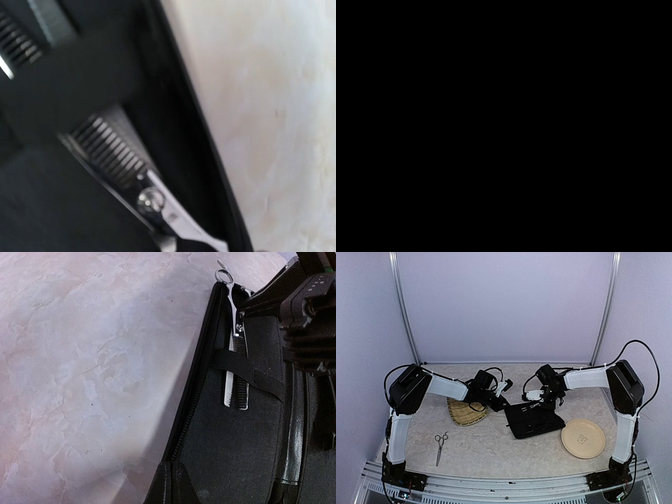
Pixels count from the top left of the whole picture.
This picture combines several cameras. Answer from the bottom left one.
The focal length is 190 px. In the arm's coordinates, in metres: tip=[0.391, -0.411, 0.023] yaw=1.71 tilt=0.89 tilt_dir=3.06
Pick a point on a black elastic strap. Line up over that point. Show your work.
Black elastic strap: at (247, 370)
Spot straight below the gripper: (166, 468)
Error right in the image ~ 0.065 m
Error up in the image ~ 0.070 m
Image right, in the arm's axes = (cos(yaw), sin(yaw)) = (cos(1.71), sin(1.71)) = (-0.139, 0.990)
Image up, in the arm's axes = (-sin(yaw), cos(yaw)) = (-0.990, -0.139)
Move = error right * image right + error up * image up = 0.065 * (-0.139, 0.990) + 0.070 * (-0.990, -0.139) = (-0.078, 0.055) m
Target = tip + move = (0.391, -0.411) + (-0.078, 0.055) = (0.313, -0.356) m
Distance to move = sqrt((-0.078)**2 + 0.055**2) = 0.095 m
Lined up to begin with (within 0.02 m)? 0.095 >= 0.02, so no
